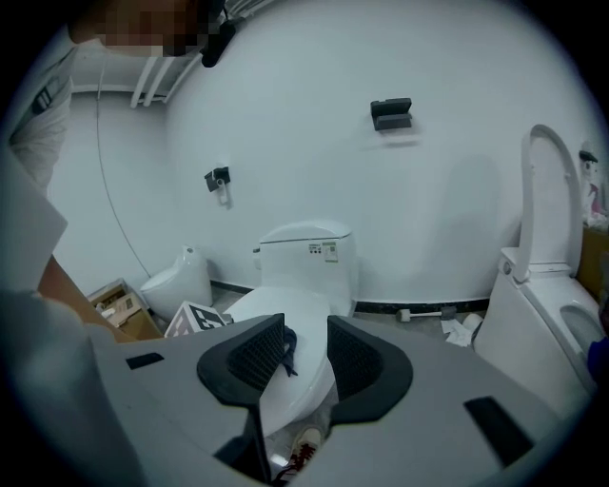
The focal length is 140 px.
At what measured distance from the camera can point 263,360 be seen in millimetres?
76

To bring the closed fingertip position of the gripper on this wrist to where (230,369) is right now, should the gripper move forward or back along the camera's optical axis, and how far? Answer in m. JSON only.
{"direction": "back", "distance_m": 0.056}

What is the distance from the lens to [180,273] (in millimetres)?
921

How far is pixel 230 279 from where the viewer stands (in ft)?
4.394

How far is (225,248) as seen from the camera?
1.196 meters

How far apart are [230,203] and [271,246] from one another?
671 millimetres

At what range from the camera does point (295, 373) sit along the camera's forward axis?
225mm

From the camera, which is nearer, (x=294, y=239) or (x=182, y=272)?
(x=294, y=239)

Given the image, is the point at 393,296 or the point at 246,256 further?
the point at 246,256

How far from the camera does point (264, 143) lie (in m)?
0.722

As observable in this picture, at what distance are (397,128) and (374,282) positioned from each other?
78.7cm

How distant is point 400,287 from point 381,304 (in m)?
0.159

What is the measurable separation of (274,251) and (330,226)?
0.249 metres

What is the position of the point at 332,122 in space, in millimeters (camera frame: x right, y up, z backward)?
(121, 598, -561)

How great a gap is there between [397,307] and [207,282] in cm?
151.2

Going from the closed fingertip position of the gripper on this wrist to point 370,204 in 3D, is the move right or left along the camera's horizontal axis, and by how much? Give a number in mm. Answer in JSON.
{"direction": "right", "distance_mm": 309}

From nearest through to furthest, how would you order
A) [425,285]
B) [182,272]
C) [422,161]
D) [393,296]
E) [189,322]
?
[189,322], [422,161], [425,285], [393,296], [182,272]

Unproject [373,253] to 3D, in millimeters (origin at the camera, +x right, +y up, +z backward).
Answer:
(348, -37, -719)

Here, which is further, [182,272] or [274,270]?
[182,272]

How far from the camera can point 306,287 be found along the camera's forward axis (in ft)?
1.774

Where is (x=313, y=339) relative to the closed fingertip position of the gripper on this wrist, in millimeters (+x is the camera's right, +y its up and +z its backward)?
(21, -155, -184)

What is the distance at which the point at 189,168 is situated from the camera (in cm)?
104.4

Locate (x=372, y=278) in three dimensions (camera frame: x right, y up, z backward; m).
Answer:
(0.370, -0.181, -0.769)

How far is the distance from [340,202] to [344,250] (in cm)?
33.7

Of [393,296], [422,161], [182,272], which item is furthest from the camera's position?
[182,272]

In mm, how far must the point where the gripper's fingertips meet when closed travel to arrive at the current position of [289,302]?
332

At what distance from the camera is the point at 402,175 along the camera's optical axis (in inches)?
21.20
